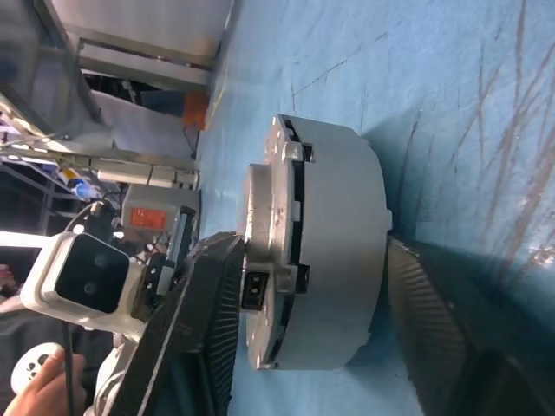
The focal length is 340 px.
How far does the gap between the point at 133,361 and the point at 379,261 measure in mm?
68

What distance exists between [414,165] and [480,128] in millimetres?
23

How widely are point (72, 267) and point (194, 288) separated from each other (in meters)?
0.155

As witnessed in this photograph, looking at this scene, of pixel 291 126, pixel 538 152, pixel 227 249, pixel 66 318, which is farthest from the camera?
pixel 66 318

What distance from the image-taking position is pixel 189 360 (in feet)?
0.195

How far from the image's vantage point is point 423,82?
0.106 meters

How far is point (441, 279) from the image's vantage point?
76 millimetres

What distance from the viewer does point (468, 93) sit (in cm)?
8.8

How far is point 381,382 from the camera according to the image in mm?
104

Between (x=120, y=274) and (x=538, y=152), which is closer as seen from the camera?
(x=538, y=152)

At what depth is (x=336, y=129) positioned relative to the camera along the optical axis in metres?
0.127

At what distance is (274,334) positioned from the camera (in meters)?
0.102

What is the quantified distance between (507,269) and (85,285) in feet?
0.684

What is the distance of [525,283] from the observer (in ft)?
0.231

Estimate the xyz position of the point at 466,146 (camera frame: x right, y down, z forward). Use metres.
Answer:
(0.049, -0.016, 0.088)

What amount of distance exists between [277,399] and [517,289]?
15.5cm

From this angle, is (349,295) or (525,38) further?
(349,295)

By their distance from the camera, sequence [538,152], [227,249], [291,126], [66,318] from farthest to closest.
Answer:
1. [66,318]
2. [291,126]
3. [227,249]
4. [538,152]

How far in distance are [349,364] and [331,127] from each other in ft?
0.284

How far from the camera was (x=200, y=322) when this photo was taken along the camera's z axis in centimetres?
6.4

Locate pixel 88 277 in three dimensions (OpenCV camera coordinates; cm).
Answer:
(-11.1, 4.1, 20.3)

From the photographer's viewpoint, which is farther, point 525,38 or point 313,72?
point 313,72

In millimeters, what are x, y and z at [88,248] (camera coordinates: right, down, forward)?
(-113, 24, 207)
